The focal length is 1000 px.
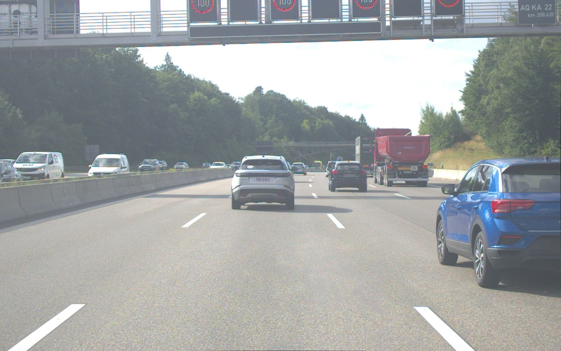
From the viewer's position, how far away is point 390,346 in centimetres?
827

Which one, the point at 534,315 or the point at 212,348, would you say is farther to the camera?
the point at 534,315

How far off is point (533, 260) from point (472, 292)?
6.03ft

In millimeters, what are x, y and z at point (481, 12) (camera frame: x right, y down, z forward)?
(9680, -7543, 47834)

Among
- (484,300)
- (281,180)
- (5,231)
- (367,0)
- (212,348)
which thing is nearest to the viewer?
(212,348)

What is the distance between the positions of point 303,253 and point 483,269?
4.16 m

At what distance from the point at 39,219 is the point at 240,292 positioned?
14.2 metres

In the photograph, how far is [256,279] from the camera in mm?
12737

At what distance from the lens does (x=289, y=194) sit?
28552 millimetres

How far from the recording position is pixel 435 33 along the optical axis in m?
46.8

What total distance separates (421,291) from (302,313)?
221 centimetres

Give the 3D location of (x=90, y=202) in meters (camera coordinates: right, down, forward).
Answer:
(-6.00, 0.96, 31.83)

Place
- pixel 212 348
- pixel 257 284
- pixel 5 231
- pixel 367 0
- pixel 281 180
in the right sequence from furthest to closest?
pixel 367 0 → pixel 281 180 → pixel 5 231 → pixel 257 284 → pixel 212 348

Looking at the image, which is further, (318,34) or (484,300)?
(318,34)

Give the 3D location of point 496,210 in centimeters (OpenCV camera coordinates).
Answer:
(249, 44, 1142)

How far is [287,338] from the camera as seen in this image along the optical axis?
8620mm

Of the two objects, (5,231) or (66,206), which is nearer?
(5,231)

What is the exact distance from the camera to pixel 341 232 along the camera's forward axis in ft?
69.3

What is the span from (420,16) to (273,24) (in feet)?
22.4

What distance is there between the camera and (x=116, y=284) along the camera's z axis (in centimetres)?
1214

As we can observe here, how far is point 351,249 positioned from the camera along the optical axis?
17008mm

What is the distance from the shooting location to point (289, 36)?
4645 centimetres

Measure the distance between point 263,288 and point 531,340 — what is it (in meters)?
4.02
